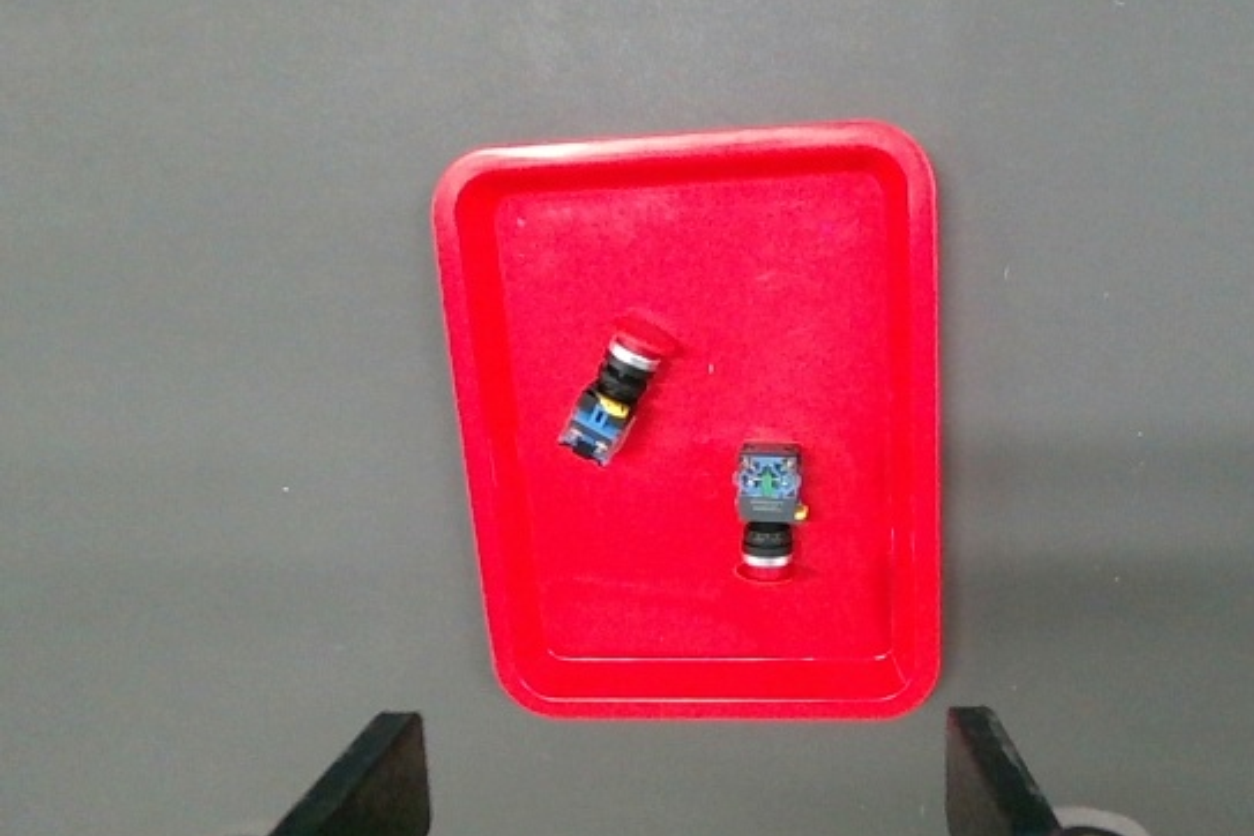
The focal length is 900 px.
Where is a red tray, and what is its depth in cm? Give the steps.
Location: (772, 248)
Endpoints: (681, 137), (701, 714)
Size in the image = √((701 - 681)² + (714 - 137)²) = 577 px
Real size ≈ 33.1 cm
Distance from the camera = focal length × real size / size in the image = 900 × 33.1 / 577 = 51.6 cm
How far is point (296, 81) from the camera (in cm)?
49.4
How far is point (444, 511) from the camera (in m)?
0.549
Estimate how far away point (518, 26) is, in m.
0.475
